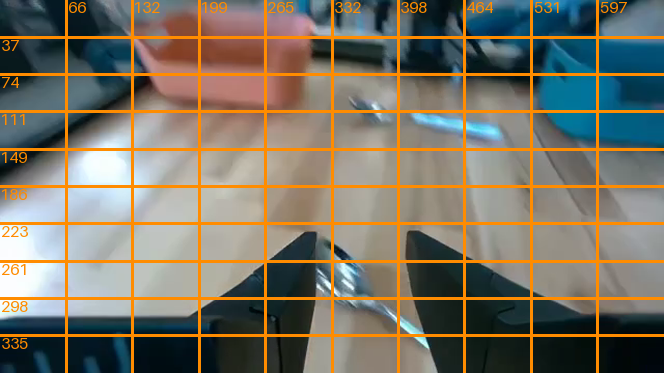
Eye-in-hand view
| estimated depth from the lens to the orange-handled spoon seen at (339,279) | 21.7 cm |
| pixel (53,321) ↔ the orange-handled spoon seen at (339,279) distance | 19.1 cm |
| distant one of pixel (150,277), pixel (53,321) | Pixel (150,277) |
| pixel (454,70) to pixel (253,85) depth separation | 12.1 cm |
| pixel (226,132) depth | 37.2 cm |
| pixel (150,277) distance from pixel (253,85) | 24.3 cm |
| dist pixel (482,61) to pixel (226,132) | 39.6 cm |
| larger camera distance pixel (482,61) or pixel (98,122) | Pixel (482,61) |
